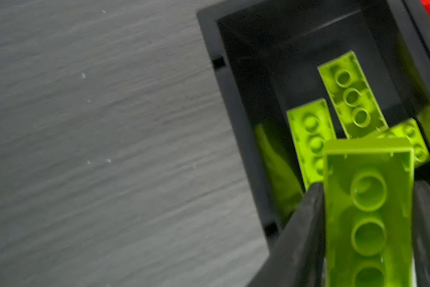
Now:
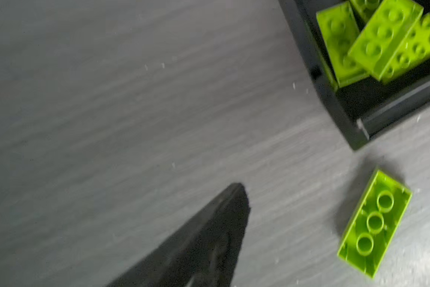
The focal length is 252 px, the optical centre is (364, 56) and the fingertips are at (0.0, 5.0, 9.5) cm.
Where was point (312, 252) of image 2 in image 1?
out of view
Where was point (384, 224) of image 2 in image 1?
out of view
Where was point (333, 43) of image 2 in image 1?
[304, 137]
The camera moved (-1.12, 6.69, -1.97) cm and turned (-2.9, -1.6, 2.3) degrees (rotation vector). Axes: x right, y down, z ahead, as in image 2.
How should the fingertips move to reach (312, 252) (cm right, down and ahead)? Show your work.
In image 1: out of view, so can't triangulate
Depth ≈ 20.4 cm
Right of the camera ≈ -4.2 cm
Down from the camera ≈ 14.9 cm
From the fingertips = (right, down, depth) - fingertips = (-4.2, 14.9, 20.4) - (0.0, 5.0, 9.5) = (-4.2, 9.9, 10.9) cm
Would the fingertips close on that exact spot? no
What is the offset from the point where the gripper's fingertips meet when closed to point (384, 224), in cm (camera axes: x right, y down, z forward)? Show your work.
In image 1: out of view, so can't triangulate
Depth ≈ 19.1 cm
Right of the camera ≈ 1.5 cm
Down from the camera ≈ 11.9 cm
From the fingertips = (right, down, depth) - fingertips = (1.5, 11.9, 19.1) - (0.0, 5.0, 9.5) = (1.5, 6.9, 9.6) cm
Would the fingertips close on that exact spot? no
